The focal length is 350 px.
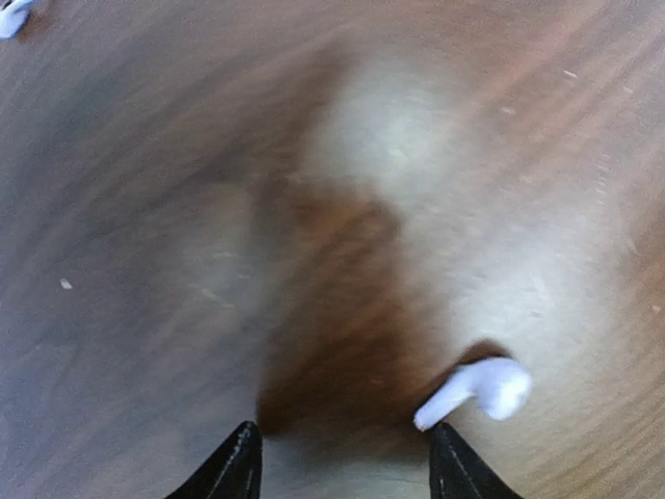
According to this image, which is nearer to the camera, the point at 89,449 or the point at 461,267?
the point at 461,267

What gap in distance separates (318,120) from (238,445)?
8.4 cm

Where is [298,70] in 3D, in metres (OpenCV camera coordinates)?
(-0.011, -0.049, 0.081)

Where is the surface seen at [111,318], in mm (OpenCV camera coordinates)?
(-75, 19, 96)

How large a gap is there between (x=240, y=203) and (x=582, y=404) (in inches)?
4.80

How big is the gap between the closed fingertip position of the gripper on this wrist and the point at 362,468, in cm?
1.5

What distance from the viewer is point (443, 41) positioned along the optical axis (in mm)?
77

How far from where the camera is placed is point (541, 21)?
0.239 ft

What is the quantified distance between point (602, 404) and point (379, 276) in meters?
0.090

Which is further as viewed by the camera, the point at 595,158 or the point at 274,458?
the point at 274,458

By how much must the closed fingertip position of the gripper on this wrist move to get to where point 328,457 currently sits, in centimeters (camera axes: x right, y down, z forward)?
(-0.5, 0.9, 0.4)

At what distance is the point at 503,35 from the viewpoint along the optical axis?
7.5 cm

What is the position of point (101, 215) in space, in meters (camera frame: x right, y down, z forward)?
(-0.075, -0.014, 0.091)

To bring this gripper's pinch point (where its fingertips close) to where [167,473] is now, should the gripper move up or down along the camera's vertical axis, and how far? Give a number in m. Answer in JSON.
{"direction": "down", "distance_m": 0.028}

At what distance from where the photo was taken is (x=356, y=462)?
97 millimetres

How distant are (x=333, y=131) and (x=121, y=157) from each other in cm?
6.4

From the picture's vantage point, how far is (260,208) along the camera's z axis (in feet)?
0.286

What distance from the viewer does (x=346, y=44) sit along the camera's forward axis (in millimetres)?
79

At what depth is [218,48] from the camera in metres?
0.081

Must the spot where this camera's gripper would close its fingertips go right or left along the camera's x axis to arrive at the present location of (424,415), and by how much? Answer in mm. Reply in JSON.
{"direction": "right", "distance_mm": 23}

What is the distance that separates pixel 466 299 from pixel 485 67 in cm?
6.2

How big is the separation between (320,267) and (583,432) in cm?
10.6

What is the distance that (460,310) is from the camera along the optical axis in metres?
0.087

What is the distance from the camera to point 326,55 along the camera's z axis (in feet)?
0.262
